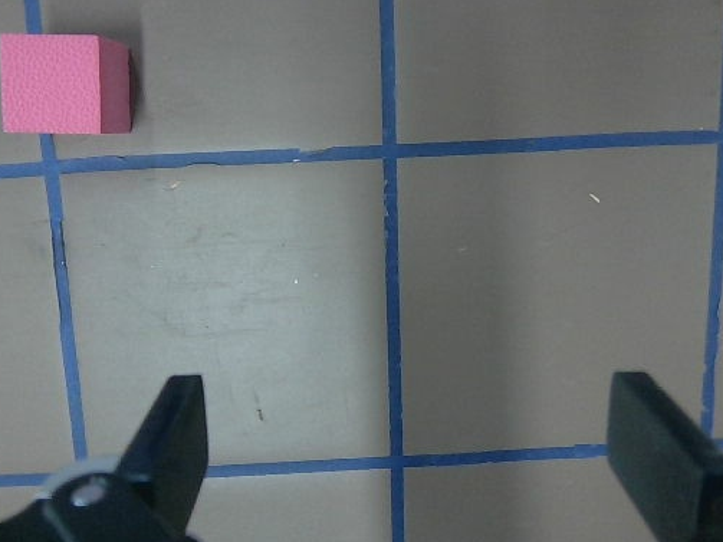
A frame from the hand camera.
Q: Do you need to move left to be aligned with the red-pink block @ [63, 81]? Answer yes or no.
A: yes
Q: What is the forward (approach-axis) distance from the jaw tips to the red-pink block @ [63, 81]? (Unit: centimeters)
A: around 26.3 centimeters
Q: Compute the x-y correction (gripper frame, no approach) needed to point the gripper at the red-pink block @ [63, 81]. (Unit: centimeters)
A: left by 19.5 centimeters, then up by 7.2 centimeters
